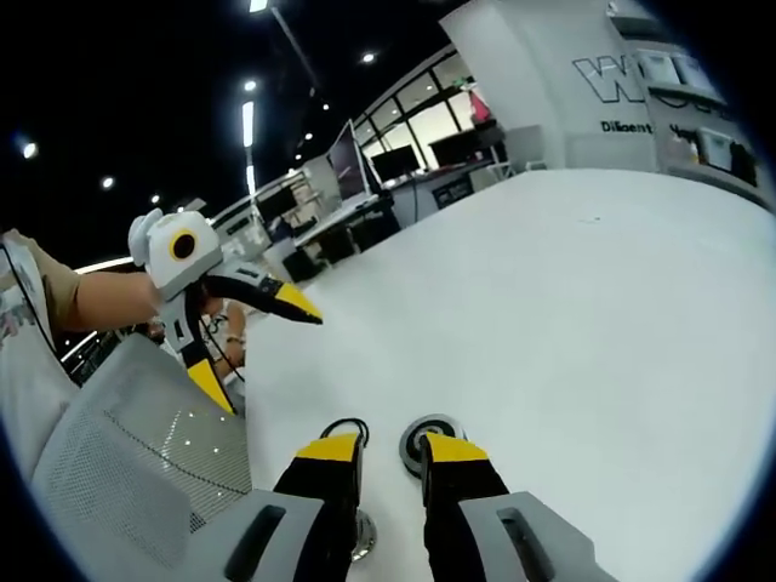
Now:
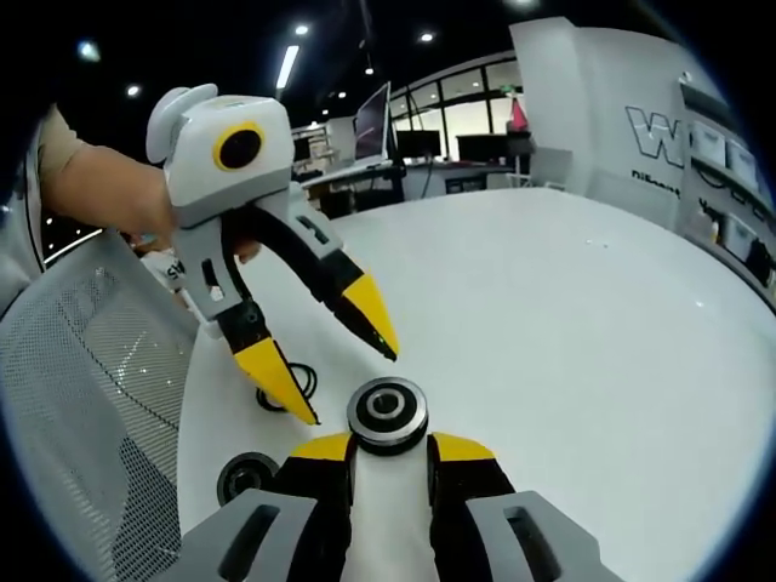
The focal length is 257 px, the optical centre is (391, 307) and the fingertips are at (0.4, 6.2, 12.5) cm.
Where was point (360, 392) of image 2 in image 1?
[408, 432]
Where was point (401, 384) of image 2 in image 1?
[438, 419]
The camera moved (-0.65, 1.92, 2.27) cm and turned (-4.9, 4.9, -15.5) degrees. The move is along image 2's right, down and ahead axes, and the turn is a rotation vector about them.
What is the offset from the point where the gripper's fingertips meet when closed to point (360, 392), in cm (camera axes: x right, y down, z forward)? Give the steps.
Same point in image 1: (408, 432)
Lens distortion: too large to triangulate
Depth by eye ≈ 13.4 cm
Right of the camera ≈ -1.7 cm
Down from the camera ≈ 4.6 cm
From the fingertips = (right, down, depth) − fingertips = (-1.7, 4.6, 13.4) − (0.4, 6.2, 12.5) = (-2.1, -1.6, 0.9) cm
Is that point where the fingertips would close? maybe
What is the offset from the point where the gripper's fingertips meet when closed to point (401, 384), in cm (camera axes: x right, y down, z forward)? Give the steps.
Same point in image 1: (438, 419)
Lens distortion: too large to triangulate
Depth by eye ≈ 13.4 cm
Right of the camera ≈ 0.6 cm
Down from the camera ≈ 4.2 cm
From the fingertips = (right, down, depth) − fingertips = (0.6, 4.2, 13.4) − (0.4, 6.2, 12.5) = (0.2, -2.0, 0.9) cm
Is that point where the fingertips would close? no
